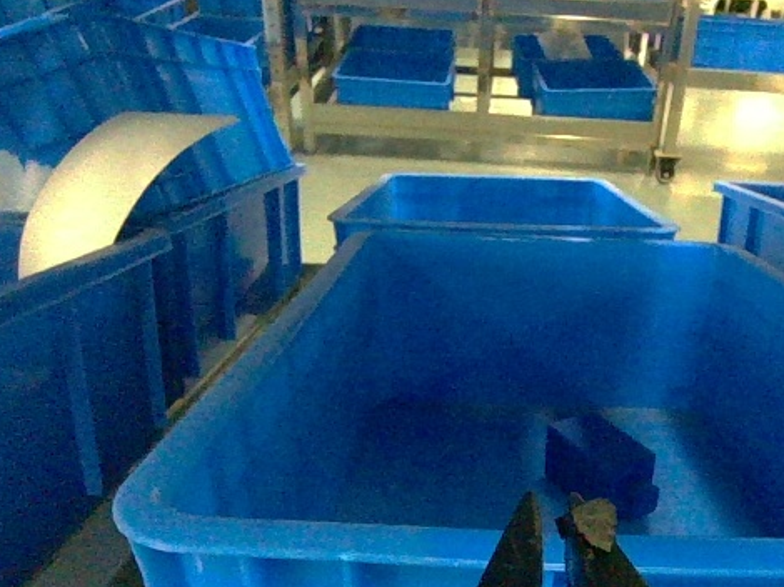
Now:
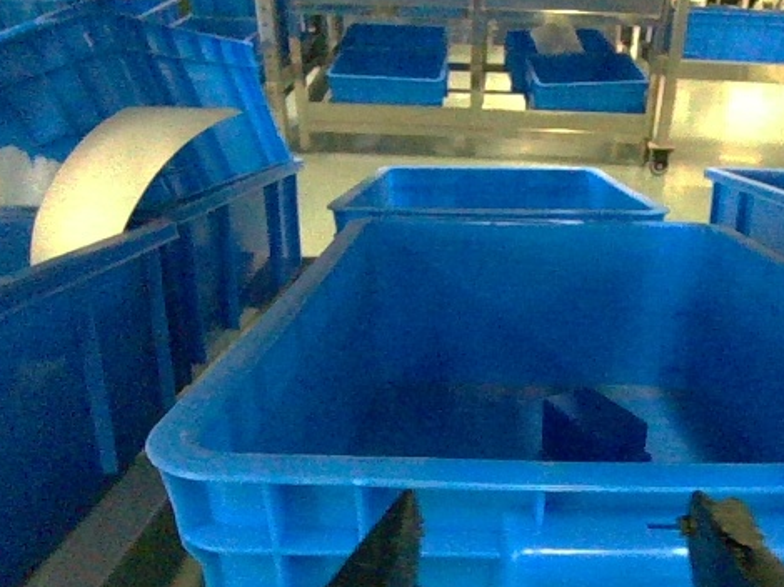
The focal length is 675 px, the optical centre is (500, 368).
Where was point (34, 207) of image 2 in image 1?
[24, 214]
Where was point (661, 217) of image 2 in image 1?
[671, 236]
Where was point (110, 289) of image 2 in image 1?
[99, 303]
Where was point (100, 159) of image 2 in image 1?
[91, 169]
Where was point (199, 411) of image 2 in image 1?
[176, 460]
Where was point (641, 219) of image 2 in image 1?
[651, 237]
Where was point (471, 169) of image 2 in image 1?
[476, 178]
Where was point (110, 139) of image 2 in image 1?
[102, 149]
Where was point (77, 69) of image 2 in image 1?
[72, 72]
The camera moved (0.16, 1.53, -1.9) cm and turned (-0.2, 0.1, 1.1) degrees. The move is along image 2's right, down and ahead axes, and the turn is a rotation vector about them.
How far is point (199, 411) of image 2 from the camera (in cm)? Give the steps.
In image 1: (176, 460)
Lens distortion: small
Without the rotation = (176, 460) rotated by (0.2, -0.1, -1.1) degrees = (177, 464)
Shift in y = 464 - 411 = 53 px
Pixels from centre = 464 - 368 = 96 px
Depth = (focal length * move down - pixels from centre * move ahead) / shift = (675 * 1.53 - 96 * (-1.9)) / 53 = (1032.75 - (-182.4)) / 53 = 1215.15 / 53 = 22.9 cm
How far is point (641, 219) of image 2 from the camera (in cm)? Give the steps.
In image 1: (651, 237)
Lens distortion: small
Without the rotation = (651, 237) rotated by (0.2, -0.1, -1.1) degrees = (647, 232)
Shift in y = 232 - 219 = 13 px
Pixels from centre = 232 - 368 = -136 px
Depth = (focal length * move down - pixels from centre * move ahead) / shift = (675 * 1.53 - (-136) * (-1.9)) / 13 = (1032.75 - 258.4) / 13 = 774.35 / 13 = 59.6 cm
